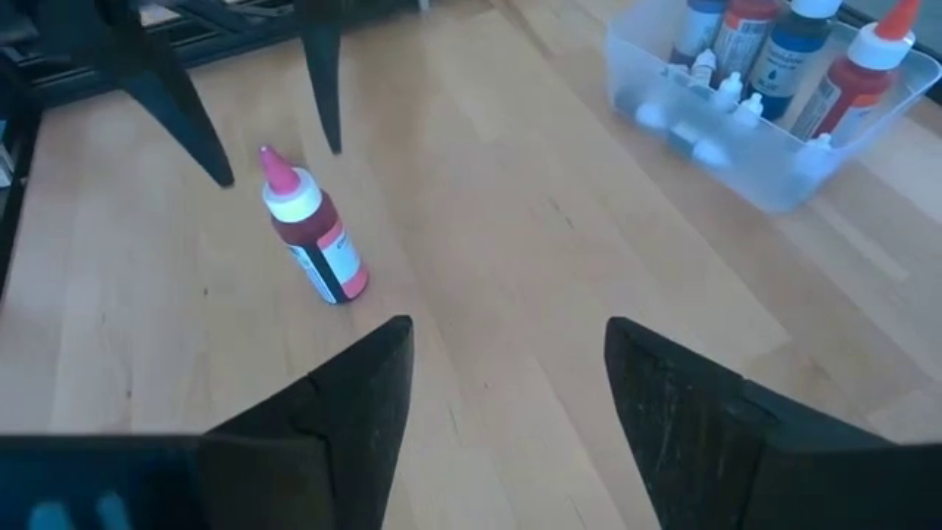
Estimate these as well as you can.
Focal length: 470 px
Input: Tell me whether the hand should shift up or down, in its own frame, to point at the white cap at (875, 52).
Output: up
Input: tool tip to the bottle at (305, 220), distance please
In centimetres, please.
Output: approx. 17.5 cm
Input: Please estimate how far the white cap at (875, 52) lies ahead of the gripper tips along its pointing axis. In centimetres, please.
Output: approx. 20.3 cm
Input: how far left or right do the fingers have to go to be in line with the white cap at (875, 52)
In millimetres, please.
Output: 225 mm to the right
